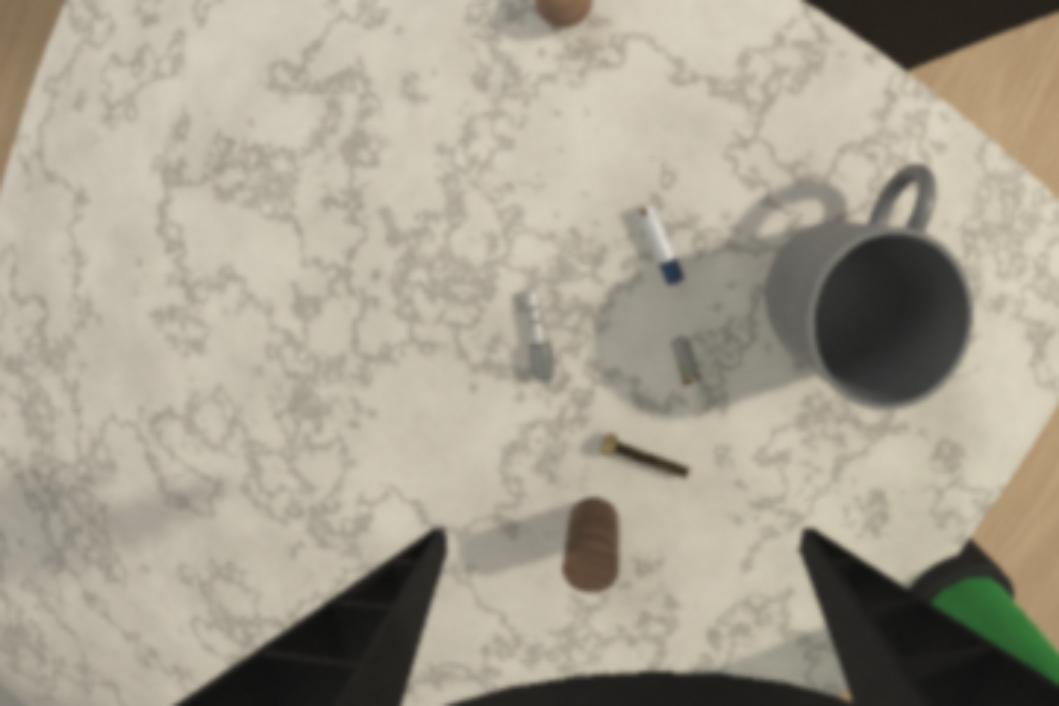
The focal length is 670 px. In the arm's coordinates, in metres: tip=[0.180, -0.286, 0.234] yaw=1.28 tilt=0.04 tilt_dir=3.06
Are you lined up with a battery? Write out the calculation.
Battery: at (689, 375)
Where the gripper would land: (618, 341)
Gap right in the image: about 0.038 m
Gap up in the image: about -0.017 m
Image right, in the arm's axes = (cos(yaw), sin(yaw)) = (cos(1.28), sin(1.28)) = (0.287, 0.958)
Image up, in the arm's axes = (-sin(yaw), cos(yaw)) = (-0.958, 0.287)
Move = gap right * image right + gap up * image up = 0.038 * (0.287, 0.958) + (-0.017) * (-0.958, 0.287) = (0.027, 0.032) m
New position = tip + move = (0.180, -0.286) + (0.027, 0.032) = (0.207, -0.254) m
Length of the move = sqrt(0.027^2 + 0.032^2) = 0.042 m
Lined up (within 0.02 m)? 0.042 >= 0.02, so no
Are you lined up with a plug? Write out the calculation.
Plug: at (539, 345)
Where the gripper would land: (618, 341)
Gap right in the image: about -0.044 m
Gap up in the image: about -0.001 m
Image right, in the arm's axes = (cos(yaw), sin(yaw)) = (cos(1.28), sin(1.28)) = (0.287, 0.958)
Image up, in the arm's axes = (-sin(yaw), cos(yaw)) = (-0.958, 0.287)
Move = gap right * image right + gap up * image up = -0.044 * (0.287, 0.958) + (-0.001) * (-0.958, 0.287) = (-0.012, -0.042) m
New position = tip + move = (0.180, -0.286) + (-0.012, -0.042) = (0.168, -0.328) m
Length of the move = sqrt((-0.012)^2 + (-0.042)^2) = 0.044 m
Lined up (within 0.02 m)? 0.044 >= 0.02, so no
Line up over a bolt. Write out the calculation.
Bolt: at (636, 454)
Where the gripper would land: (618, 341)
Gap right in the image: about 0.011 m
Gap up in the image: about -0.064 m
Image right, in the arm's axes = (cos(yaw), sin(yaw)) = (cos(1.28), sin(1.28)) = (0.287, 0.958)
Image up, in the arm's axes = (-sin(yaw), cos(yaw)) = (-0.958, 0.287)
Move = gap right * image right + gap up * image up = 0.011 * (0.287, 0.958) + (-0.064) * (-0.958, 0.287) = (0.064, -0.008) m
New position = tip + move = (0.180, -0.286) + (0.064, -0.008) = (0.244, -0.294) m
Length of the move = sqrt(0.064^2 + (-0.008)^2) = 0.064 m
Lined up before the move (within 0.02 m)? 0.064 >= 0.02, so no
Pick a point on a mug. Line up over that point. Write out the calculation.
Mug: at (875, 301)
Where the gripper would land: (618, 341)
Gap right in the image: about 0.146 m
Gap up in the image: about 0.026 m
Image right, in the arm's axes = (cos(yaw), sin(yaw)) = (cos(1.28), sin(1.28)) = (0.287, 0.958)
Image up, in the arm's axes = (-sin(yaw), cos(yaw)) = (-0.958, 0.287)
Move = gap right * image right + gap up * image up = 0.146 * (0.287, 0.958) + 0.026 * (-0.958, 0.287) = (0.017, 0.147) m
New position = tip + move = (0.180, -0.286) + (0.017, 0.147) = (0.197, -0.139) m
Length of the move = sqrt(0.017^2 + 0.147^2) = 0.148 m
Lined up before the move (within 0.02 m)? 0.148 >= 0.02, so no
